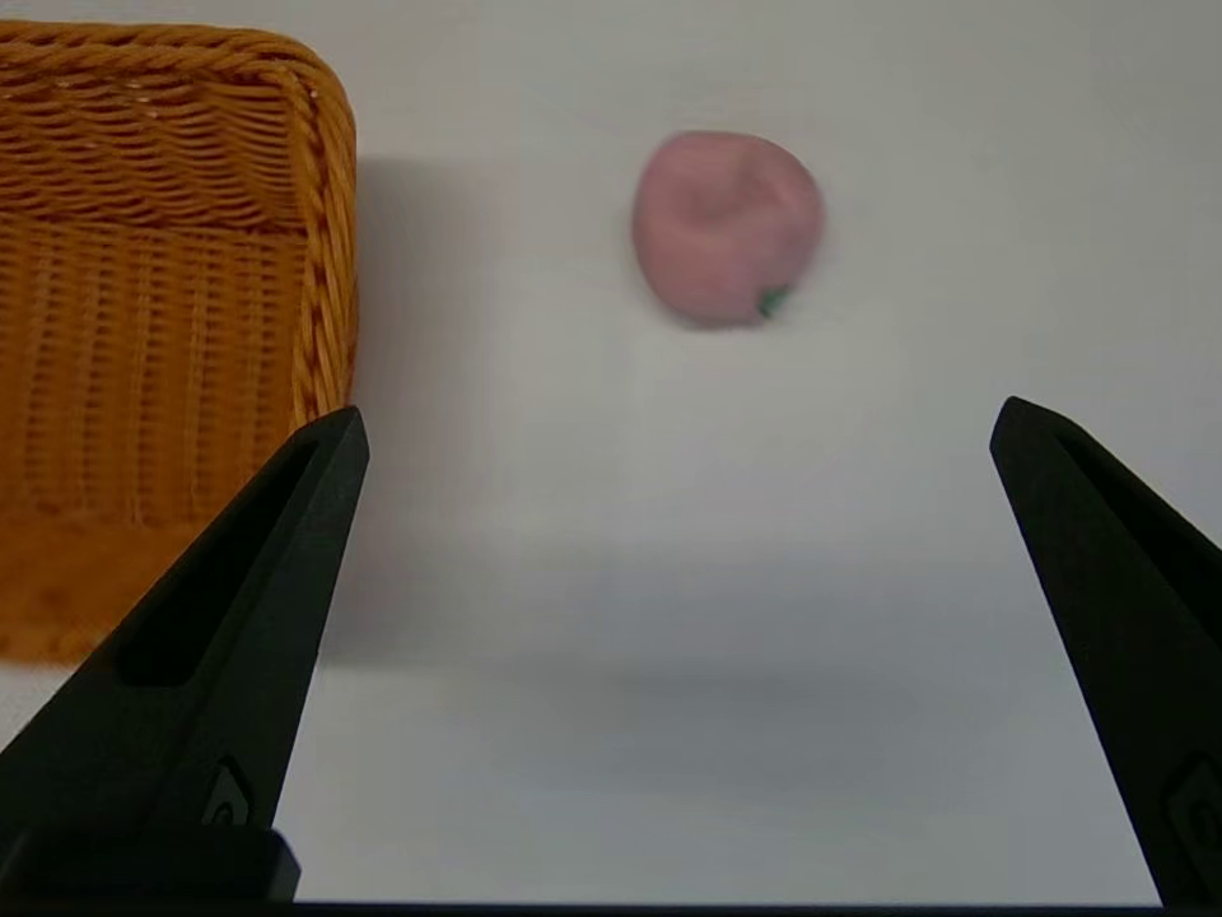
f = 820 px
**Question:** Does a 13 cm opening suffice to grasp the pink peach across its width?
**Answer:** yep

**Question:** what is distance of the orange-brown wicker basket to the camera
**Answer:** The orange-brown wicker basket lies at roughly 32.7 cm from the camera.

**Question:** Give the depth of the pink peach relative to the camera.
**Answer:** The pink peach appears at a camera distance of 27.8 cm.

